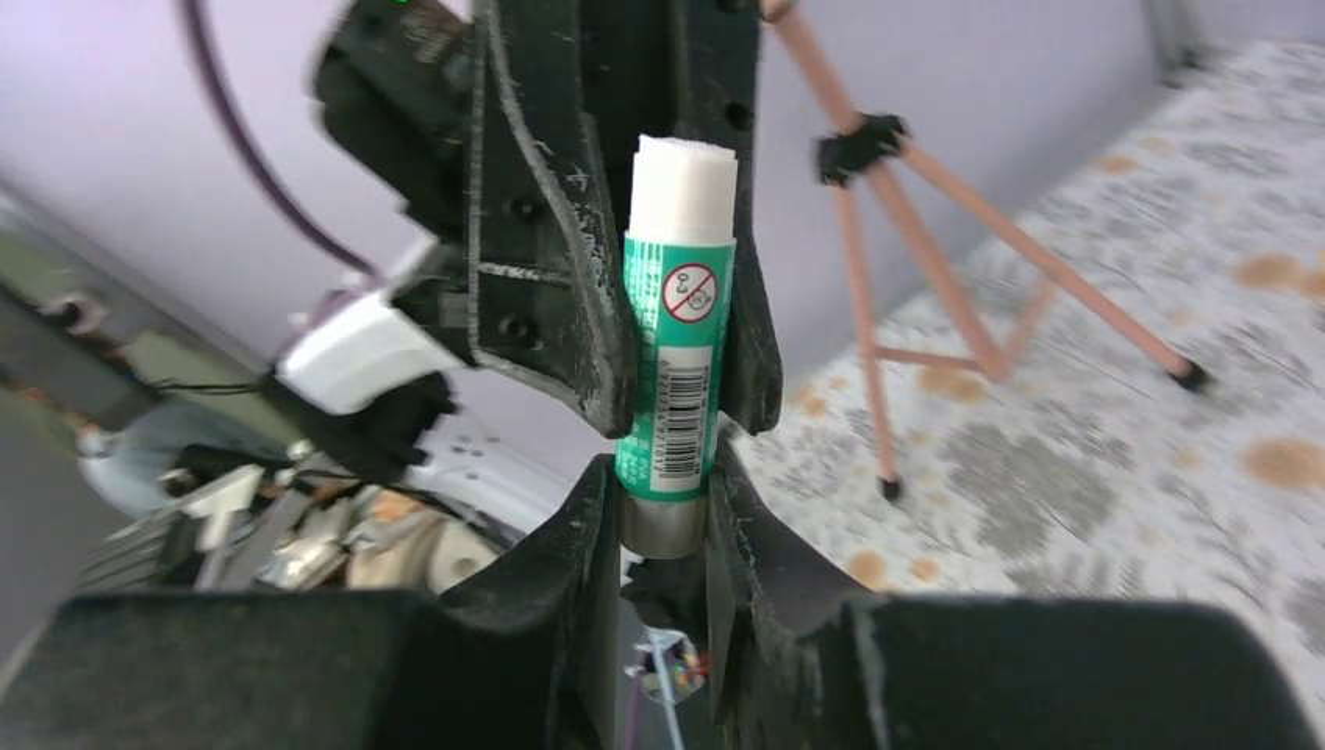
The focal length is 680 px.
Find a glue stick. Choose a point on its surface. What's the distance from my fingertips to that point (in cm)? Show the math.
Where the fingertips would meet: pixel (665, 466), depth ~ 14.9 cm
Glue stick: pixel (683, 186), depth ~ 10.8 cm
Ahead = object depth - fingertip depth = 10.8 - 14.9 = -4.1 cm
Right of the fingertips ~ 0.3 cm
Down from the fingertips ~ -4.9 cm
Total distance = sqrt(ahead**2 + right**2 + down**2) = sqrt((-4.1)**2 + 0.3**2 + (-4.9)**2) = 6.4 cm
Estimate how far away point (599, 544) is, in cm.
9.3
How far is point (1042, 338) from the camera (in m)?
0.628
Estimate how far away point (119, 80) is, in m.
0.597
